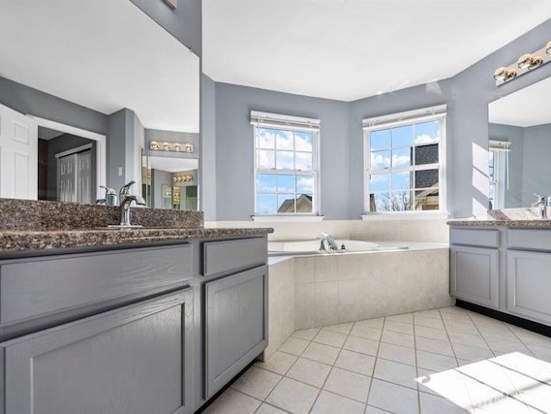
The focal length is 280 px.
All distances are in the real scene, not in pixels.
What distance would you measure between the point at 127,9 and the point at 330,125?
9.36 ft

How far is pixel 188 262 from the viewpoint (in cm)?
104

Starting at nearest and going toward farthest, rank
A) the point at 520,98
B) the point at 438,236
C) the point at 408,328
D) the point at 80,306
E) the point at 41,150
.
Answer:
the point at 80,306 < the point at 41,150 < the point at 408,328 < the point at 520,98 < the point at 438,236

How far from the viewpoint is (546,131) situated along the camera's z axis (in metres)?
2.41

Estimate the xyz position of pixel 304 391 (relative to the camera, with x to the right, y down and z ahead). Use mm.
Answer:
(143, 916, 1400)

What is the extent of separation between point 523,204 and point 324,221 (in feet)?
6.38

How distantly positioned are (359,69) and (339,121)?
2.66ft

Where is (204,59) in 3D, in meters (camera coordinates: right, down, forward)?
(-0.73, -1.51, 2.86)

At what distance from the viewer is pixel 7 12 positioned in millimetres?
950

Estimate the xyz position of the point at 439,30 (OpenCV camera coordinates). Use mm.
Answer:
(1462, -1578, 2539)

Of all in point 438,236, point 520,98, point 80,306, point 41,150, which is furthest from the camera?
point 438,236

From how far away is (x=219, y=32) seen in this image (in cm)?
246

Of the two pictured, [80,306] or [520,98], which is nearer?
[80,306]

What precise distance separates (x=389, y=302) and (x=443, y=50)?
8.24 ft

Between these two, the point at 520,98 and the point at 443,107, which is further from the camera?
the point at 443,107

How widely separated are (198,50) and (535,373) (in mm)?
2790

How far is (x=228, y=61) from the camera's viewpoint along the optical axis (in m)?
2.89

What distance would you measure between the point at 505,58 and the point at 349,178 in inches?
77.6

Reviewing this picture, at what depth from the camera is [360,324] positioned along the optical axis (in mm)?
2264

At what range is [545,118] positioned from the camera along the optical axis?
2.41 metres

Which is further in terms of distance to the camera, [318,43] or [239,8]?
[318,43]

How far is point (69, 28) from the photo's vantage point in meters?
1.12

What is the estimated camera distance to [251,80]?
10.8ft
